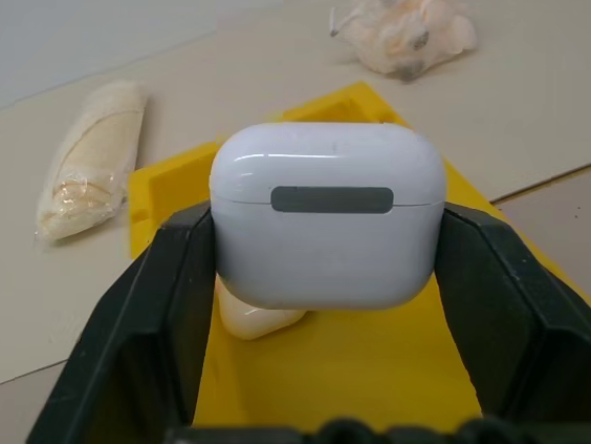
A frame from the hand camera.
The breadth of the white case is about 1.9 inches.
